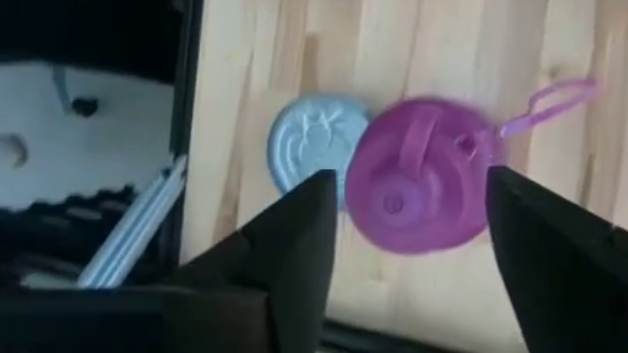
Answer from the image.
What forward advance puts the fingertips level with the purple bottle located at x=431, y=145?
5.3 centimetres
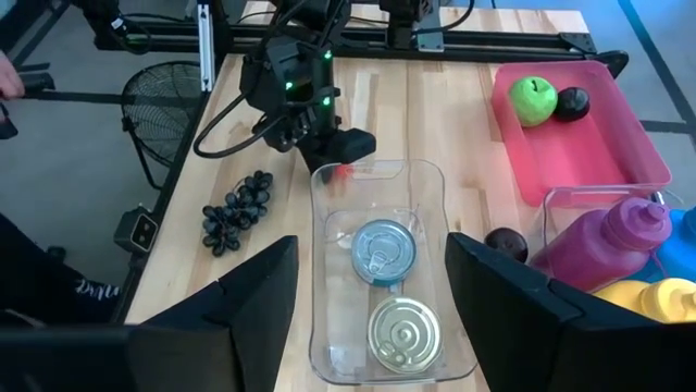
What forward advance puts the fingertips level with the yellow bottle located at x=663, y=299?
14.3 centimetres
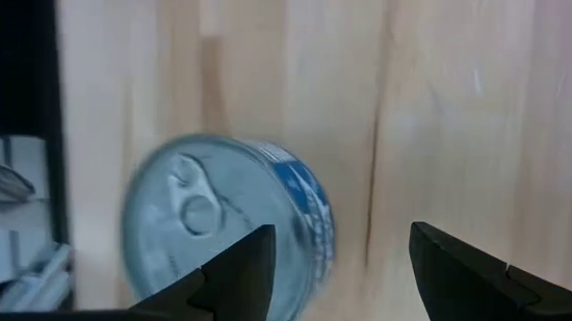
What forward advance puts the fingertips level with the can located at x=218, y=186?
1.7 centimetres
